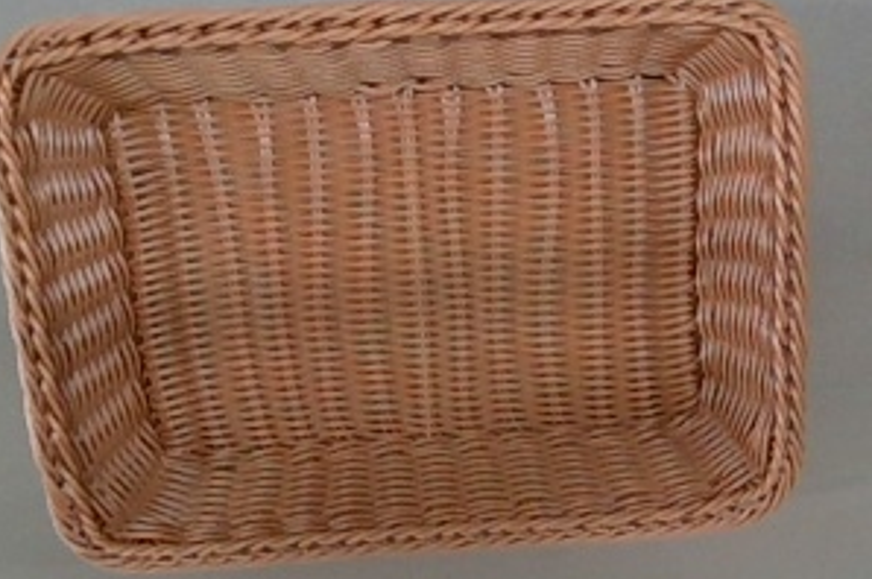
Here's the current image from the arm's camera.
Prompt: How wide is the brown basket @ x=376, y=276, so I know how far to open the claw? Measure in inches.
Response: 9.4 in

